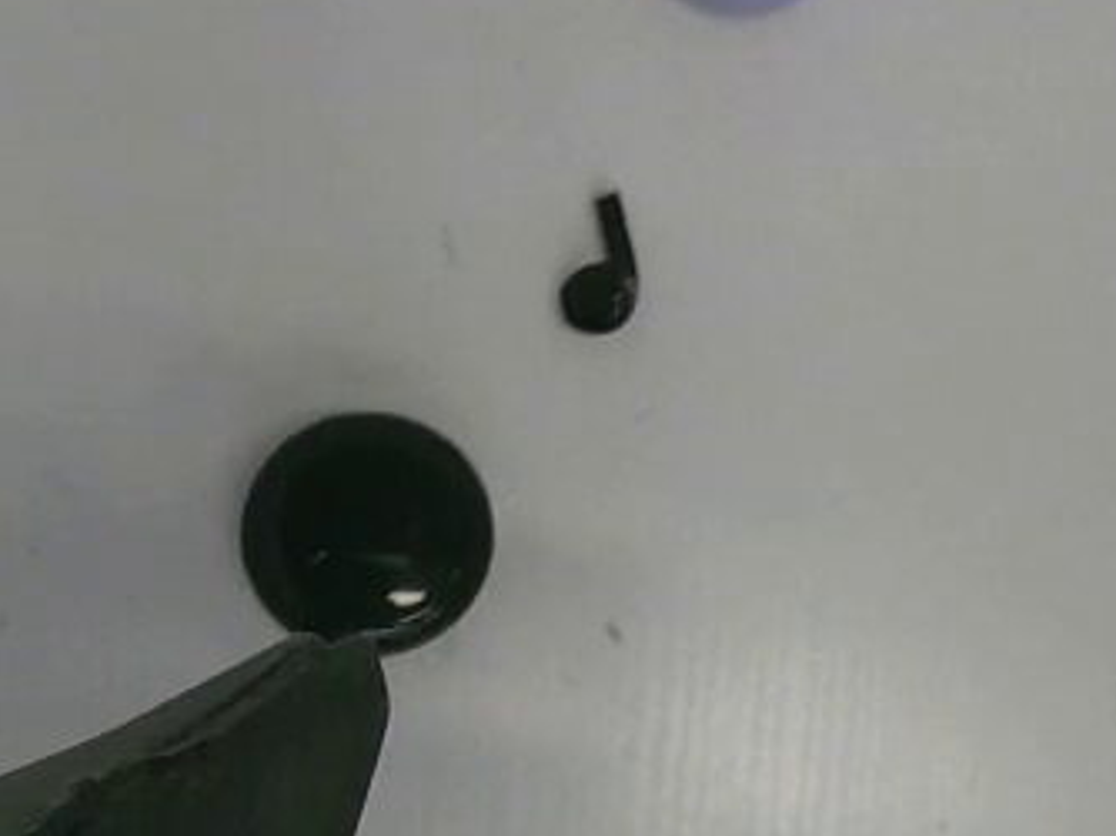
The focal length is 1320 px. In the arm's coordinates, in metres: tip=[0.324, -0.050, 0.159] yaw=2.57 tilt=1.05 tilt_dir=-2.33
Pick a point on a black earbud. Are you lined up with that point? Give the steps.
Black earbud: at (596, 295)
Where the gripper would land if lowered straight down: (547, 671)
Gap right in the image ~ 0.007 m
Gap up in the image ~ 0.080 m
Image right, in the arm's axes = (cos(yaw), sin(yaw)) = (cos(2.57), sin(2.57)) = (-0.841, 0.541)
Image up, in the arm's axes = (-sin(yaw), cos(yaw)) = (-0.541, -0.841)
Move = gap right * image right + gap up * image up = 0.007 * (-0.841, 0.541) + 0.080 * (-0.541, -0.841) = (-0.049, -0.063) m
Target = tip + move = (0.324, -0.050) + (-0.049, -0.063) = (0.275, -0.113) m
Distance to move = sqrt((-0.049)**2 + (-0.063)**2) = 0.080 m
Lined up (within 0.02 m)? 0.080 >= 0.02, so no
